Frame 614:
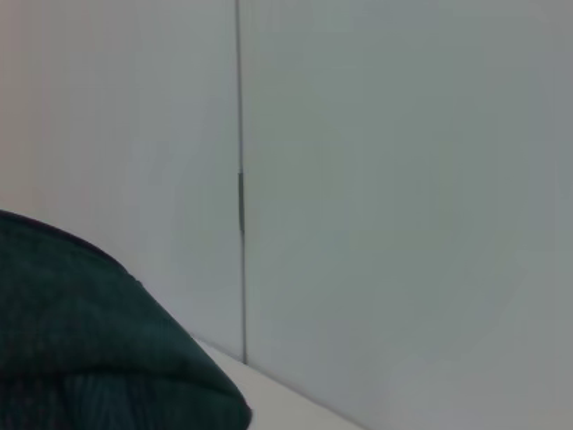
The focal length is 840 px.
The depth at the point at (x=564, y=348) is 0.391 meters.
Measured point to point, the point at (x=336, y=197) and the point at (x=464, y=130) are 0.118 meters apart.
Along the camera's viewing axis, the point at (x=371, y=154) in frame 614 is 0.480 meters out.
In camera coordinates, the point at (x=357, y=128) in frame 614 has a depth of 0.486 meters.
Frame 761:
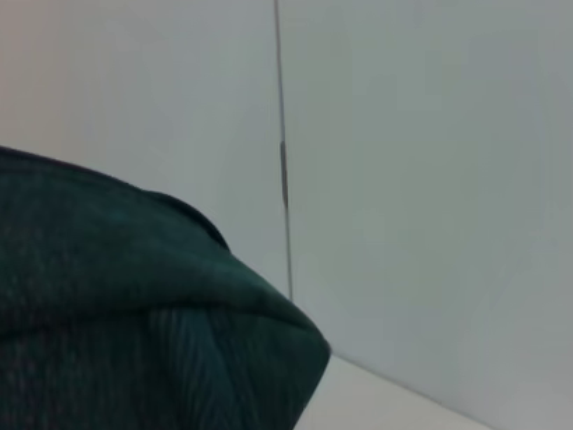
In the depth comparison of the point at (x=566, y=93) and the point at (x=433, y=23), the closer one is the point at (x=566, y=93).
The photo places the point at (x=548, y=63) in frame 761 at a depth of 0.397 meters.
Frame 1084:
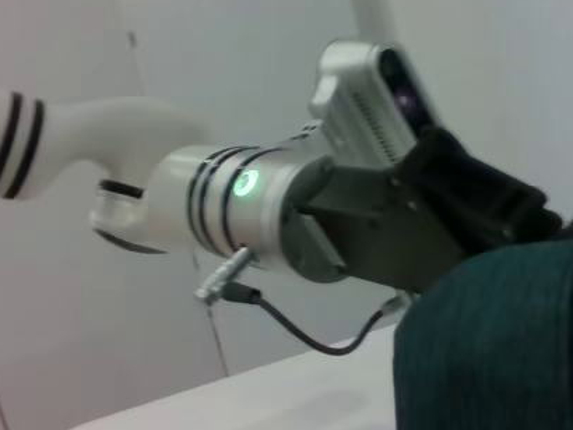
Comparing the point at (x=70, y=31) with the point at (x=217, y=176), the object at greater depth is the point at (x=70, y=31).
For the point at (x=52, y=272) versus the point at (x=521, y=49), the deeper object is the point at (x=52, y=272).
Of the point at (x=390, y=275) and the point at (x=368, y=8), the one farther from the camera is the point at (x=368, y=8).
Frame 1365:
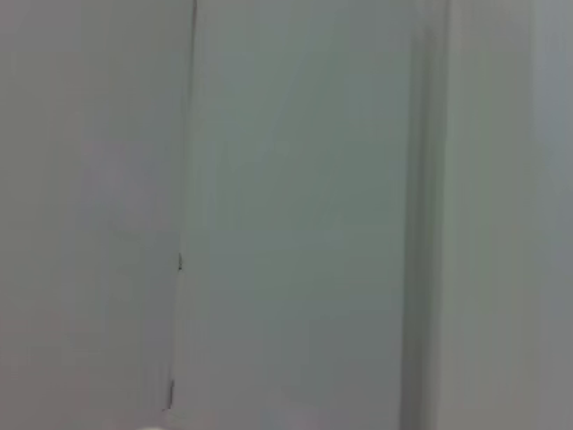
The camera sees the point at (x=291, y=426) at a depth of 1.359 meters.
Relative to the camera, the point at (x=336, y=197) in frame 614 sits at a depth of 0.515 meters.
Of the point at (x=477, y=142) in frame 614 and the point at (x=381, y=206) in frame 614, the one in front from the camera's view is the point at (x=477, y=142) in frame 614.
